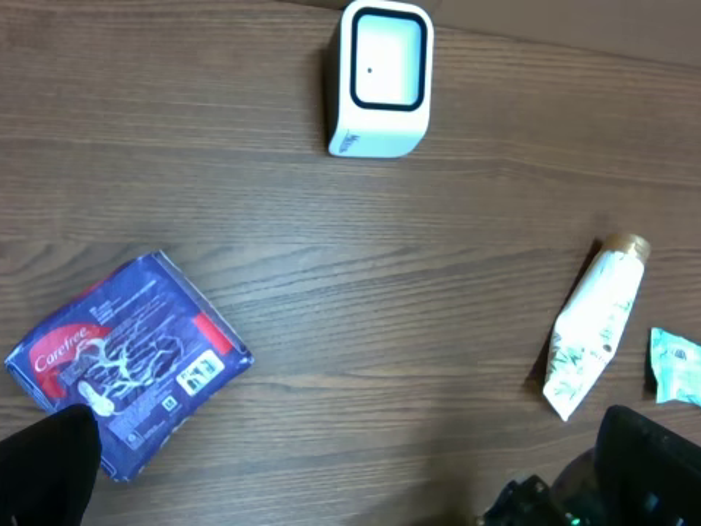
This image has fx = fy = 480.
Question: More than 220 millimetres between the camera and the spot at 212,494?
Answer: Yes

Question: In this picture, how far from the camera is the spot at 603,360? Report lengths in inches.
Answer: ~19.8 inches

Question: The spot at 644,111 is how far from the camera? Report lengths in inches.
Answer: ~24.7 inches

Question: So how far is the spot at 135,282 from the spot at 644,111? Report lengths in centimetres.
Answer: ~64.9 centimetres

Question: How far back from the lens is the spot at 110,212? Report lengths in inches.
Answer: ~16.0 inches

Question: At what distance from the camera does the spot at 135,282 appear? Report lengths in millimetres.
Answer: ~351 millimetres

